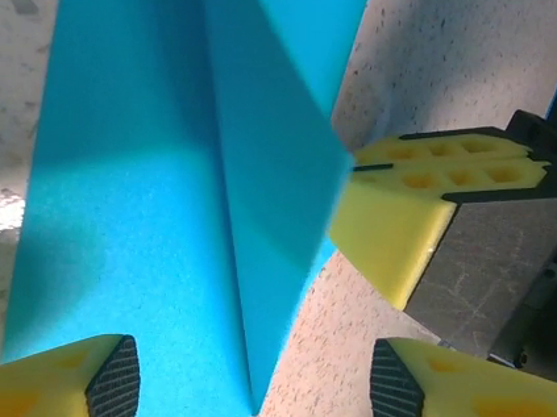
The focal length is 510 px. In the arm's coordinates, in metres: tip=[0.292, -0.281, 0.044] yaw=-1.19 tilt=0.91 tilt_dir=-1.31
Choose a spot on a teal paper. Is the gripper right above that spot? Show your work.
Teal paper: at (192, 165)
Going straight down, the gripper lands at: (132, 277)
Error right in the picture ≈ 0.020 m
Error up in the picture ≈ 0.020 m
Picture right, in the arm's axes = (cos(yaw), sin(yaw)) = (cos(-1.19), sin(-1.19)) = (0.372, -0.928)
Picture up, in the arm's axes = (-sin(yaw), cos(yaw)) = (0.928, 0.372)
Move = error right · picture right + error up · picture up = 0.020 · (0.372, -0.928) + 0.020 · (0.928, 0.372) = (0.026, -0.011) m
Target = tip + move = (0.292, -0.281) + (0.026, -0.011) = (0.318, -0.292) m
Distance to move = √(0.026² + (-0.011)²) = 0.028 m
Lined up (within 0.02 m)? 0.028 ≥ 0.02, so no
